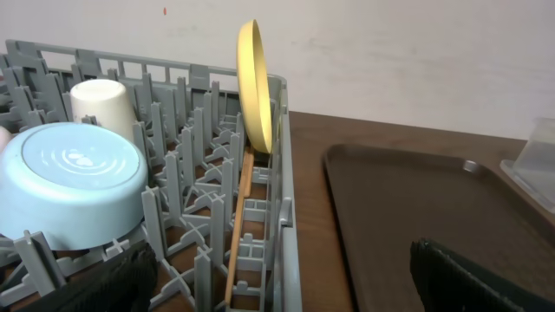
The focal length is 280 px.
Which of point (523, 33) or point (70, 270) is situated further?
point (523, 33)

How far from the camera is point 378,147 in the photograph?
0.502 meters

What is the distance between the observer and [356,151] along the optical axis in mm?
493

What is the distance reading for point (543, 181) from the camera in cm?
48.5

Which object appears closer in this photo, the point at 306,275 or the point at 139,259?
the point at 139,259

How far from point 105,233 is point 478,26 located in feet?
2.226

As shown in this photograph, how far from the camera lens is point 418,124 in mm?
641

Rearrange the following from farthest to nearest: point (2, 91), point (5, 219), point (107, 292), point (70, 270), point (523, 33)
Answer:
point (523, 33), point (2, 91), point (70, 270), point (5, 219), point (107, 292)

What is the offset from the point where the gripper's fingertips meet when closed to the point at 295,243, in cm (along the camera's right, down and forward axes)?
(1.1, 2.4, 9.4)

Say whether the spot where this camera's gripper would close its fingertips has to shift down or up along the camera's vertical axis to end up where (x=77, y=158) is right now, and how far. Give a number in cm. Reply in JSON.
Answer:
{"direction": "up", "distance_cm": 3.2}

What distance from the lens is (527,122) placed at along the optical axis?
640 mm

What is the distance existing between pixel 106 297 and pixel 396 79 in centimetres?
62.1

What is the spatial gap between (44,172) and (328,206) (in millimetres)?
293

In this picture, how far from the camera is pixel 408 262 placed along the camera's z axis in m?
0.309

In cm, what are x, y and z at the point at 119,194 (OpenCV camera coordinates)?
(-12.9, 3.0, 22.4)

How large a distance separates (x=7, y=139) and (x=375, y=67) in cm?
57.1

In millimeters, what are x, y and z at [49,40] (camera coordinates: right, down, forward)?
(-449, -227, 544)

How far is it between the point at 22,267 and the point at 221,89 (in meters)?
0.364

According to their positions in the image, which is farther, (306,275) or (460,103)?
(460,103)

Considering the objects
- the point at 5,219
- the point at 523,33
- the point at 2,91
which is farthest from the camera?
the point at 523,33

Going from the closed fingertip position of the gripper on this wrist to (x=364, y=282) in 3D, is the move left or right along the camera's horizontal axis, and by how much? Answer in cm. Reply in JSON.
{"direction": "right", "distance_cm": 8.6}

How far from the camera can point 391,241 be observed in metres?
0.332

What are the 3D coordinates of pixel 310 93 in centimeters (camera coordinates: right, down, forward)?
(6.4, -13.5, 60.1)

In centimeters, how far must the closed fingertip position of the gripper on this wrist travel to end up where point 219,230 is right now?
15.2

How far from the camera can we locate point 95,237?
0.729ft

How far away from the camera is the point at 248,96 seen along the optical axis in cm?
32.2

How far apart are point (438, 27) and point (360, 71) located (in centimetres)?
16.1
